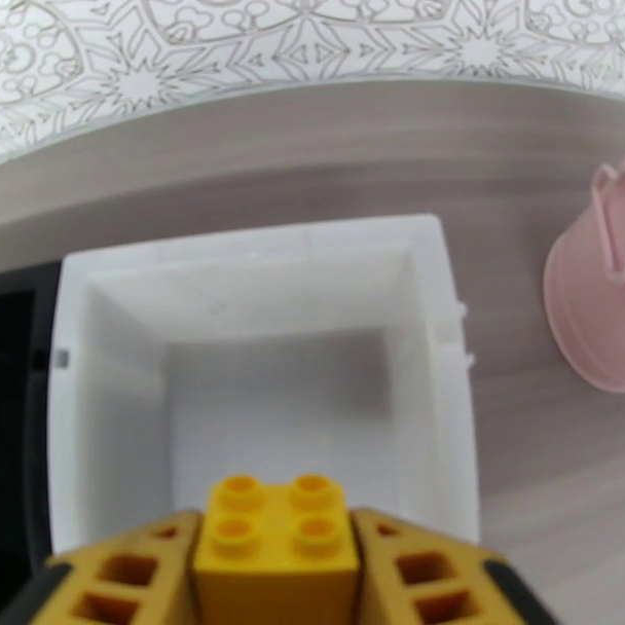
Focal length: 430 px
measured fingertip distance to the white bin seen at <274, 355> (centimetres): 10
